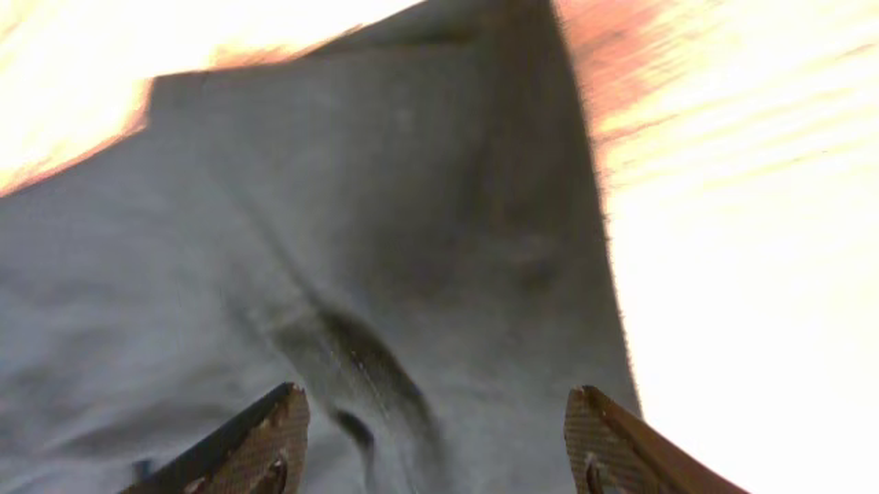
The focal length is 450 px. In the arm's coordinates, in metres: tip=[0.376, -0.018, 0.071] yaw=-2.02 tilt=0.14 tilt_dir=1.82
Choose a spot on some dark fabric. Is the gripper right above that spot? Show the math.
Dark fabric: at (394, 144)
Where the gripper would land: (458, 240)
Offset right in the image: about -0.022 m
Offset up in the image: about 0.034 m
Image right, in the arm's axes = (cos(yaw), sin(yaw)) = (cos(-2.02), sin(-2.02)) = (-0.434, -0.901)
Image up, in the arm's axes = (-sin(yaw), cos(yaw)) = (0.901, -0.434)
Move = offset right * image right + offset up * image up = -0.022 * (-0.434, -0.901) + 0.034 * (0.901, -0.434) = (0.040, 0.005) m
New position = tip + move = (0.376, -0.018) + (0.040, 0.005) = (0.416, -0.013) m
Distance to move = sqrt(0.040^2 + 0.005^2) = 0.040 m
Lined up (within 0.02 m)? 0.040 >= 0.02, so no
